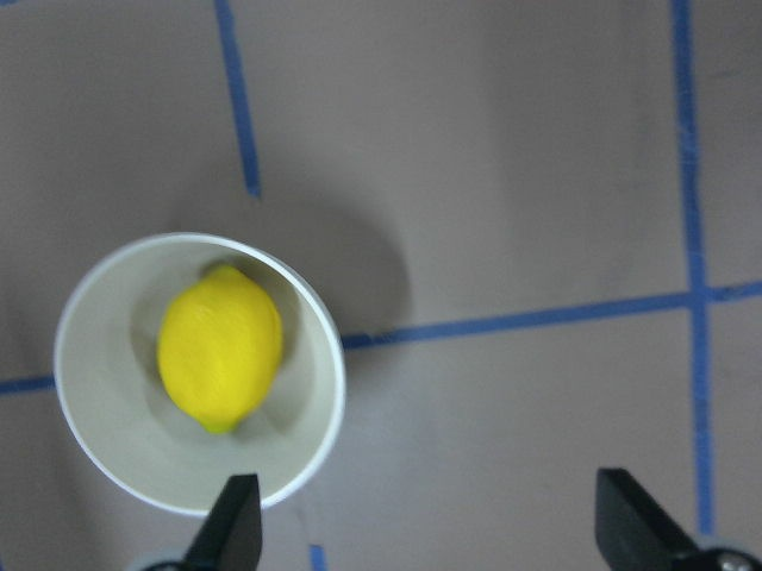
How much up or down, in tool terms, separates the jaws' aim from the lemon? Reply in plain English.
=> 1.2 centimeters up in the wrist view.
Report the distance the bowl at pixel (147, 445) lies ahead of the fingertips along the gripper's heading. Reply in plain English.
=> Around 15.7 centimeters forward.
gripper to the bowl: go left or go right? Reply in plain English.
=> Left for the bowl.
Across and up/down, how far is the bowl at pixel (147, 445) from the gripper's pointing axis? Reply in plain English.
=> Move the gripper 15.0 centimeters left and 5.4 centimeters down.
